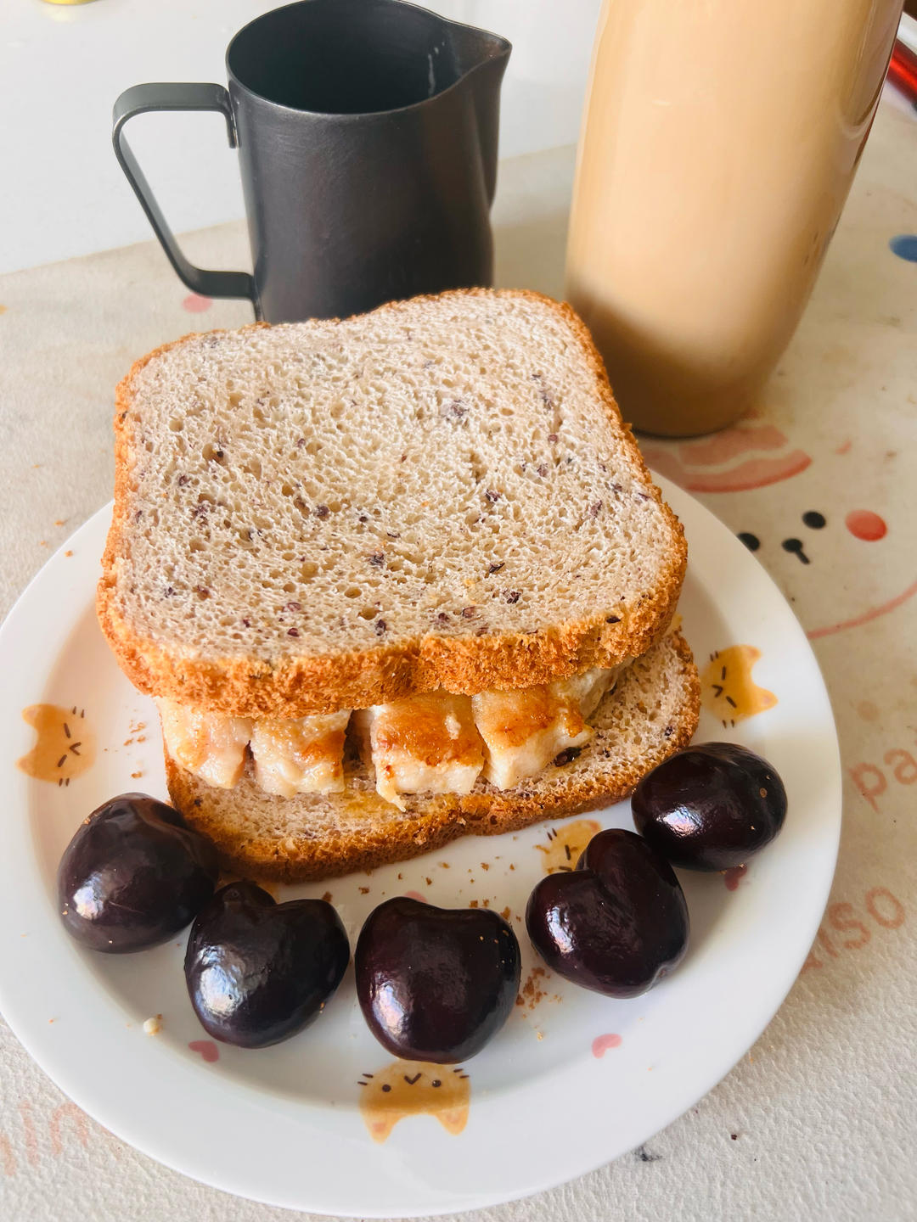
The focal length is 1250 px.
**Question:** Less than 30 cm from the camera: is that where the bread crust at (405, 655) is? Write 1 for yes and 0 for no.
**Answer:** 1

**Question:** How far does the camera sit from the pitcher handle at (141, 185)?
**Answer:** ~30.2 cm.

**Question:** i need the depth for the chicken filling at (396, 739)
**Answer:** ~25.1 cm.

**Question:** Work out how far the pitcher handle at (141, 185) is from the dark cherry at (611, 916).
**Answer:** ~20.5 cm.

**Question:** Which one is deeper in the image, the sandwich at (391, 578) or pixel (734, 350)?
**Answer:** Pixel (734, 350).

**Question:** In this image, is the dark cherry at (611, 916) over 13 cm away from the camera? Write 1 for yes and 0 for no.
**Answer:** 1

